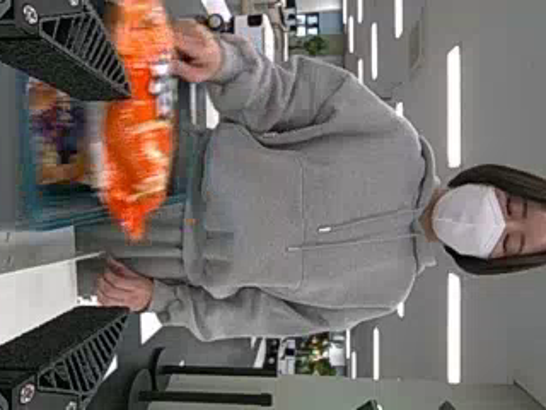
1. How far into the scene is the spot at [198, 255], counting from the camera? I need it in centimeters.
69.7 centimeters.
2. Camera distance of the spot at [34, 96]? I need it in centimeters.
45.0 centimeters.
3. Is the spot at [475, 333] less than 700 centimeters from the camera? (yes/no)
Yes.
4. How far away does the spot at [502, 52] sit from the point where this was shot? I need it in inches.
117.4 inches.
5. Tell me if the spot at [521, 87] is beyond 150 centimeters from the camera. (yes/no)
Yes.
